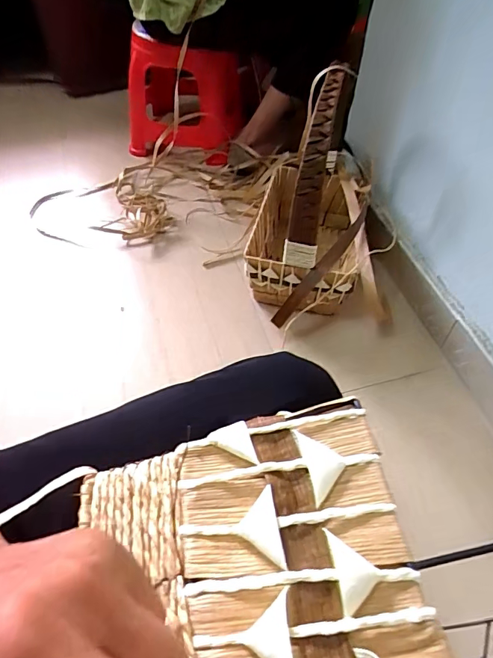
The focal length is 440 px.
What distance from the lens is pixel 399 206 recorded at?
1029 millimetres

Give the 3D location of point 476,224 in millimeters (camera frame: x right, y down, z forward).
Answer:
(503, -227, 960)

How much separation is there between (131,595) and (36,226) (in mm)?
1176

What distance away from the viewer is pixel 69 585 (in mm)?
129

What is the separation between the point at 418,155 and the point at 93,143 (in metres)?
1.047

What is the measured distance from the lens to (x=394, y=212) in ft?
3.393

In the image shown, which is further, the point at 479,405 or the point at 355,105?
the point at 355,105

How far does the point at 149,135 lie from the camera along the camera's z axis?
4.272ft

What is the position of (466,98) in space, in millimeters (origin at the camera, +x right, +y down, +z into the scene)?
(514, -539, 1028)

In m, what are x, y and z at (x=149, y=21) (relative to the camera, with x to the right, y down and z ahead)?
(-0.233, -0.740, 1.059)

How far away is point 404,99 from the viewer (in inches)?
43.54

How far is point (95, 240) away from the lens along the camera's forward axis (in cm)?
111.6

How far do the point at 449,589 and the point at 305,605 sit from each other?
569 millimetres

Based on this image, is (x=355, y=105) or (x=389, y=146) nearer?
(x=389, y=146)

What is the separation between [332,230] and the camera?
3.831 ft

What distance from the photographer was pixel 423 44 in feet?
3.477

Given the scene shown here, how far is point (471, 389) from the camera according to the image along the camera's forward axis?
819mm

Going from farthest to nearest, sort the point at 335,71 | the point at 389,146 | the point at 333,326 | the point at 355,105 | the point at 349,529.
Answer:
1. the point at 355,105
2. the point at 389,146
3. the point at 333,326
4. the point at 335,71
5. the point at 349,529

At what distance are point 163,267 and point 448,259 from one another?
0.661m

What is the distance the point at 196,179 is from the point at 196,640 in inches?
48.87

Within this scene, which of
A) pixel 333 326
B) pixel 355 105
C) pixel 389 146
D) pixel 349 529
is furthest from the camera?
pixel 355 105

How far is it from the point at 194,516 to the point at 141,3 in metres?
1.200

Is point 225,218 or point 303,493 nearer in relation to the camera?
point 303,493
